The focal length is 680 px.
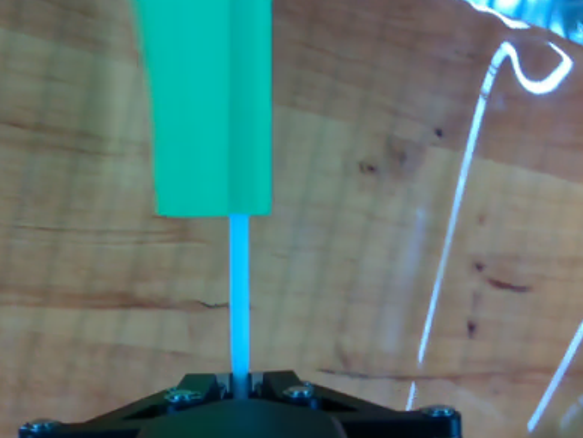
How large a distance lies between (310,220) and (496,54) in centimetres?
28.9

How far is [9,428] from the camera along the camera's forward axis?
0.647m

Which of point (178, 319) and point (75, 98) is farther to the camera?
point (178, 319)

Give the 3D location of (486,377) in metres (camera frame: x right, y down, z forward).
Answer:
(0.232, 0.188, 0.834)

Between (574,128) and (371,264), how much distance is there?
0.304 metres

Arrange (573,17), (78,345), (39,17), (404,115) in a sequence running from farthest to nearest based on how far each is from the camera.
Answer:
(573,17), (404,115), (78,345), (39,17)

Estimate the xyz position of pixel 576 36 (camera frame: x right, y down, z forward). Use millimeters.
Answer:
(334, -214, 825)

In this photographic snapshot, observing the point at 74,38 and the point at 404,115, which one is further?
the point at 404,115

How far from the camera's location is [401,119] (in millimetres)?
758

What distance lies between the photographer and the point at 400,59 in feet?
2.458

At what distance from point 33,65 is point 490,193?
521 mm

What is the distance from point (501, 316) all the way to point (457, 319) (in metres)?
0.060

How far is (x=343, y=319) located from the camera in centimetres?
75.9

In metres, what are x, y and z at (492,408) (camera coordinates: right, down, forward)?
(0.240, 0.228, 0.842)

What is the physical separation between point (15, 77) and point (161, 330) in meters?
0.284

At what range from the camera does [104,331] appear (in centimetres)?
66.8

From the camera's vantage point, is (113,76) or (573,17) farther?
(573,17)

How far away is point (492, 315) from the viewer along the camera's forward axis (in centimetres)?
82.8

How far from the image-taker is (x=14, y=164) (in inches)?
24.48

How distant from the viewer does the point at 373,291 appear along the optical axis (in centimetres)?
76.9

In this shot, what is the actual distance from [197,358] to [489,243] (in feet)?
1.202

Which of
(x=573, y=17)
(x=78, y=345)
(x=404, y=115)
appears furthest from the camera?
(x=573, y=17)

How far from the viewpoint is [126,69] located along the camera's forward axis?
2.130 feet
